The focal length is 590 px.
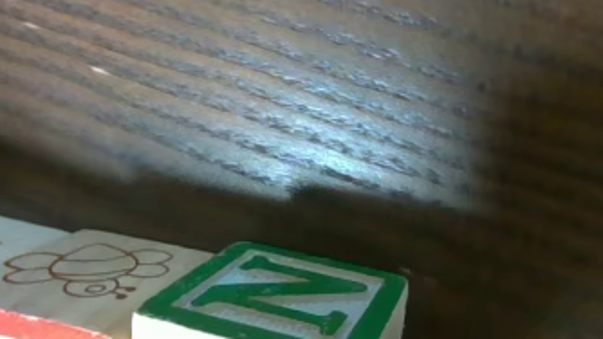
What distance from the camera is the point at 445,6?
79mm

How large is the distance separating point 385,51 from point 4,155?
70 mm

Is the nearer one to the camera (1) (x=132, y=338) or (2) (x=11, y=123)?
(1) (x=132, y=338)

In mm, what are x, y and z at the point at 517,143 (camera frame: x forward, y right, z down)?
(79, 30, -4)

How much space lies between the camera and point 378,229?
0.09 meters

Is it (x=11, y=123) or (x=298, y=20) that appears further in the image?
(x=11, y=123)

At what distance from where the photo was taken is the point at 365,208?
0.293 feet

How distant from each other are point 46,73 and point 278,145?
41mm

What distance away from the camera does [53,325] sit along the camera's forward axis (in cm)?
7.9

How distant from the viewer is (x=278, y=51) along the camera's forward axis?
0.09 metres

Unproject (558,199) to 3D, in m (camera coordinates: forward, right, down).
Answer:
(0.078, 0.036, 0.004)

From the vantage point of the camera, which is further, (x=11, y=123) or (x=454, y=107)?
(x=11, y=123)

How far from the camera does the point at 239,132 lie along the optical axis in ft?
0.31

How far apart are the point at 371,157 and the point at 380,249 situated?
0.01 m

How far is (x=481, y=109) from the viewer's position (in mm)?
80

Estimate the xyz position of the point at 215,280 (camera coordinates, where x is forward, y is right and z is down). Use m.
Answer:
(0.085, -0.012, 0.016)

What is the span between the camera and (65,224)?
111 mm

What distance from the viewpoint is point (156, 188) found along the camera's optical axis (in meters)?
0.10

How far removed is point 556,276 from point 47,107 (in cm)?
8.6

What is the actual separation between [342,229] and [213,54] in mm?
33
